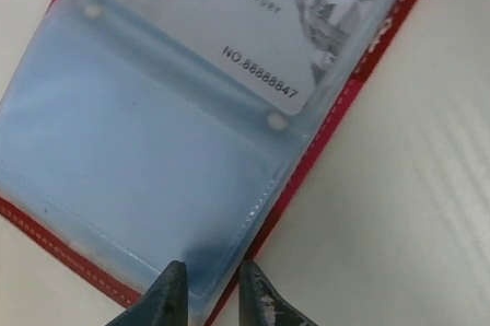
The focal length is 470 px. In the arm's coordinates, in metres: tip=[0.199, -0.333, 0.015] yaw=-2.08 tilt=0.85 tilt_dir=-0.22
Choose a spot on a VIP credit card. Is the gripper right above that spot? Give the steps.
VIP credit card: pixel (264, 9)
Spot straight below the gripper: (212, 272)
Error right in the image ~ 0.018 m
Error up in the image ~ 0.076 m
Image right, in the arm's axes = (cos(yaw), sin(yaw)) = (cos(-2.08), sin(-2.08)) = (-0.487, -0.873)
Image up, in the arm's axes = (-sin(yaw), cos(yaw)) = (0.873, -0.487)
Move = error right * image right + error up * image up = 0.018 * (-0.487, -0.873) + 0.076 * (0.873, -0.487) = (0.058, -0.053) m
Target = tip + move = (0.199, -0.333) + (0.058, -0.053) = (0.257, -0.386) m
Distance to move = sqrt(0.058**2 + (-0.053)**2) = 0.079 m
Lined up (within 0.02 m)? 0.079 >= 0.02, so no
